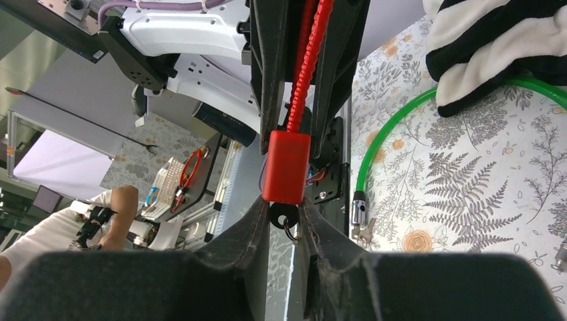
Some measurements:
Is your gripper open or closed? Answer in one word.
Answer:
Closed
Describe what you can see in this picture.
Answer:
Black gripper fingers hold a red block-like piece attached to a ribbed red cord, above a surface with a plant pattern where a green cable and a black and white striped fabric lie, with a white and black robot arm and a cluttered room to the left.
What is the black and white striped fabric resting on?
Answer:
The plant-patterned surface
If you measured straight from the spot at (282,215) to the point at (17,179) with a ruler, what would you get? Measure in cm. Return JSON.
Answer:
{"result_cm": 327.9}
